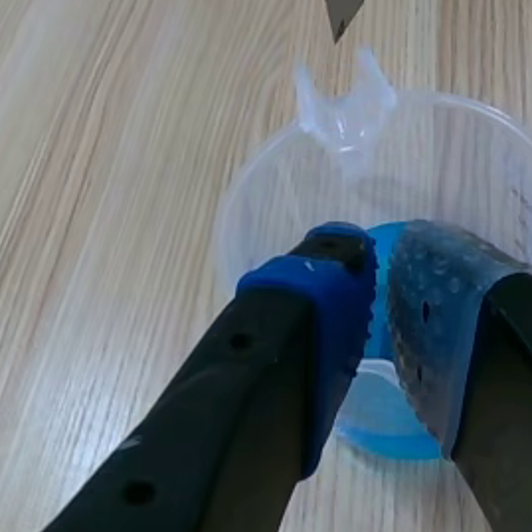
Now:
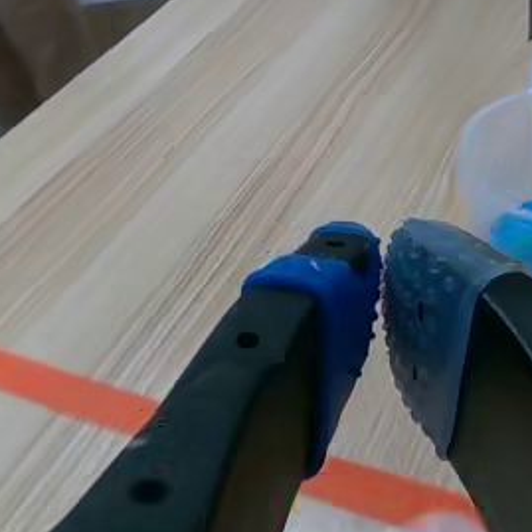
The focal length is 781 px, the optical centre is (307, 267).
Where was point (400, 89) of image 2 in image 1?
[157, 73]
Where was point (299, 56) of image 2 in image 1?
[27, 48]
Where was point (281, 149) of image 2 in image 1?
[28, 195]
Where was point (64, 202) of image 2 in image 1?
out of view
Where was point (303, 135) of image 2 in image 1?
[51, 168]
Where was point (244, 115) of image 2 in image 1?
out of view
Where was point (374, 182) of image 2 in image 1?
[150, 221]
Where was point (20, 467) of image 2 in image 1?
out of view
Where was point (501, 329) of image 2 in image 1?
on the gripper
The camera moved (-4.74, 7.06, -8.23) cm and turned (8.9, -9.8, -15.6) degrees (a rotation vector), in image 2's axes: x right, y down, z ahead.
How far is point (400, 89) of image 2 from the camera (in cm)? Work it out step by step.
Same point in image 1: (157, 73)
Lens distortion: small
Without the rotation = (157, 73) rotated by (-8.9, 9.8, 15.6) degrees = (332, 185)
Parallax in y = 185 - 89 = 96 px
Pixels from centre = 185 - 267 = -82 px
Depth = (focal length * move down - pixels from centre * move ahead) / parallax = (781 * 7.06 - (-82) * (-8.23)) / 96 = (5513.86 - 674.86) / 96 = 4839 / 96 = 50.4 cm
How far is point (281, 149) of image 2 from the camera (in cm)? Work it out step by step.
Same point in image 1: (28, 195)
Lens distortion: small
Without the rotation = (28, 195) rotated by (-8.9, 9.8, 15.6) degrees = (183, 265)
Parallax in y = 265 - 149 = 116 px
Pixels from centre = 265 - 267 = -2 px
Depth = (focal length * move down - pixels from centre * move ahead) / parallax = (781 * 7.06 - (-2) * (-8.23)) / 116 = (5513.86 - 16.46) / 116 = 5497.4 / 116 = 47.4 cm
